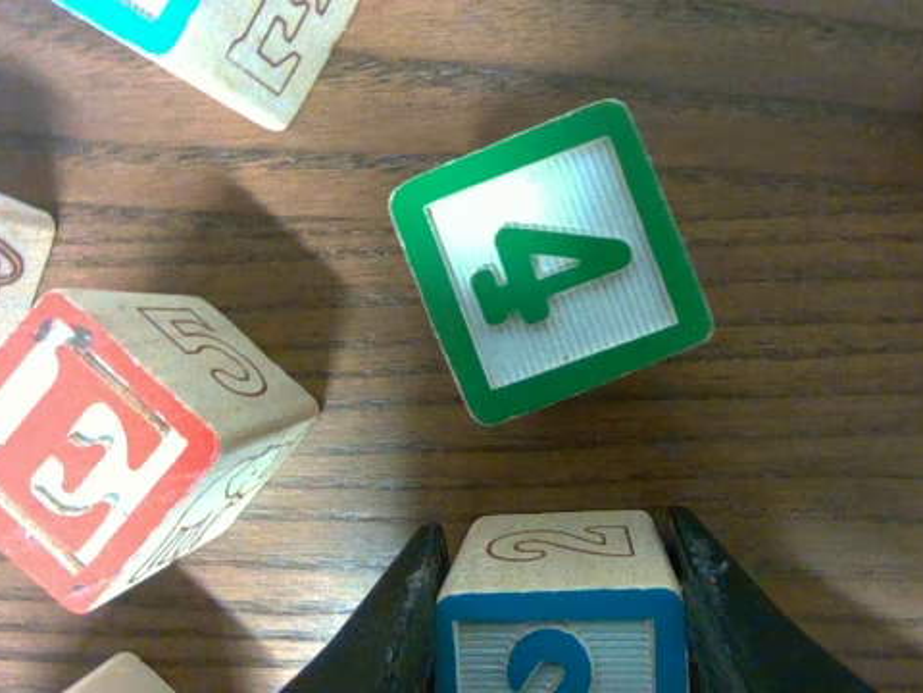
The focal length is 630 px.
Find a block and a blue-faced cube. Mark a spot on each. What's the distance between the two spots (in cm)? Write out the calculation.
Block: at (110, 443), depth ≈ 7.5 cm
Blue-faced cube: at (558, 599), depth ≈ 7.3 cm
Gap in the image plane ≈ 5.7 cm
Depth gap = 7.5 - 7.3 = 0.2 cm
Distance = √(gap in the image plane² + depth gap²) = √(5.7² + 0.2²) = 5.7 cm
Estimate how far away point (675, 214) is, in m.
0.10
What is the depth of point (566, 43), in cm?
10.1
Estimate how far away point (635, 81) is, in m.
0.10
